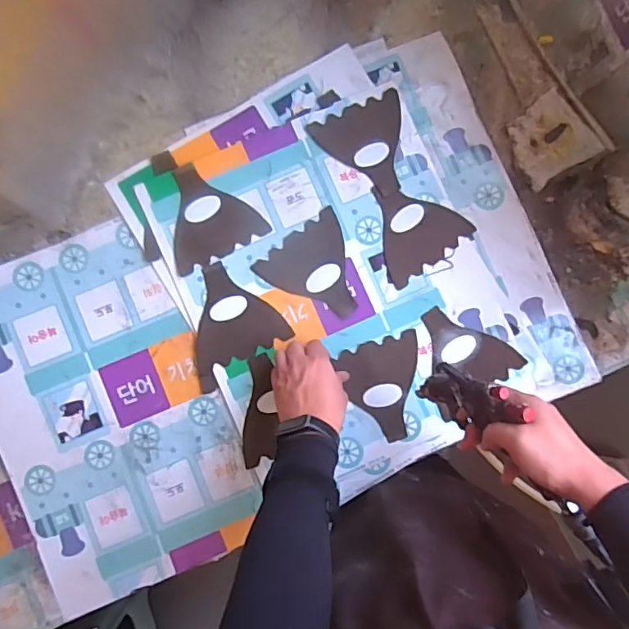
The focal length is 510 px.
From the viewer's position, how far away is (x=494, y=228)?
2.227ft

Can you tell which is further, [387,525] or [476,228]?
[476,228]

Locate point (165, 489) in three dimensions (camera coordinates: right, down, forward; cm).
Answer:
(-19.3, 22.7, 66.3)

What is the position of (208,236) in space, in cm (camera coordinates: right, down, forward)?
(-13.9, -10.3, 67.1)

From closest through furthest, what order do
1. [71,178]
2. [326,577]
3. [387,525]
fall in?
[326,577], [387,525], [71,178]

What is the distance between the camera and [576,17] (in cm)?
65.1

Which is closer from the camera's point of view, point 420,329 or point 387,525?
point 387,525

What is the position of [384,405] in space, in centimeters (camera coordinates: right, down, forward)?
(9.0, 11.7, 65.4)

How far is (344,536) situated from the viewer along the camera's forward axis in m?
0.595

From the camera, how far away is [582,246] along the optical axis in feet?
2.179

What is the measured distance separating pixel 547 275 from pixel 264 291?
0.372 m

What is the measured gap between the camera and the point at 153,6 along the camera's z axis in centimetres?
62.7

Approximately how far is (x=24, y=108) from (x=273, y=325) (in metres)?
0.359

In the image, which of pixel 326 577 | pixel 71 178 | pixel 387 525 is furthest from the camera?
pixel 71 178

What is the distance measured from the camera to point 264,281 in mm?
673

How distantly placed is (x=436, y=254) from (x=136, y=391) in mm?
433

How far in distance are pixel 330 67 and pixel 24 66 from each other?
365 millimetres

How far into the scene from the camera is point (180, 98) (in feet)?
2.249

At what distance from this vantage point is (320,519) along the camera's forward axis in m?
0.457

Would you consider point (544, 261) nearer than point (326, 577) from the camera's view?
No

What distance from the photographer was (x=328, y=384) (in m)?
0.578

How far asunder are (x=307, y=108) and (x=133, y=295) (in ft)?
1.108

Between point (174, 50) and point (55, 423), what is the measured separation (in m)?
0.520
